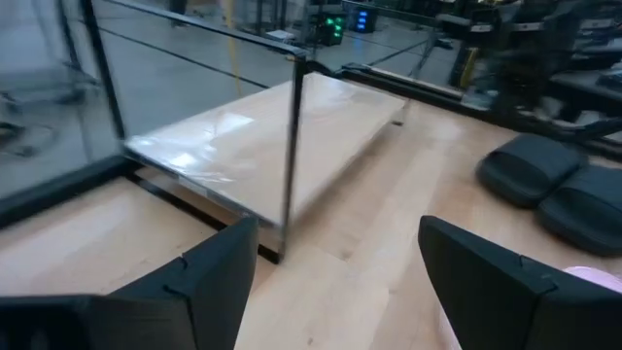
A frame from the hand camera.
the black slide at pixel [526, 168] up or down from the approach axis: Down
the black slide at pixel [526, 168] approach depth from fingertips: 12 inches
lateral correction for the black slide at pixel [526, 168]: Right
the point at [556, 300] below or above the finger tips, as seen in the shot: Below
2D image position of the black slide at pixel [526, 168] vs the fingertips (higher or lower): Higher
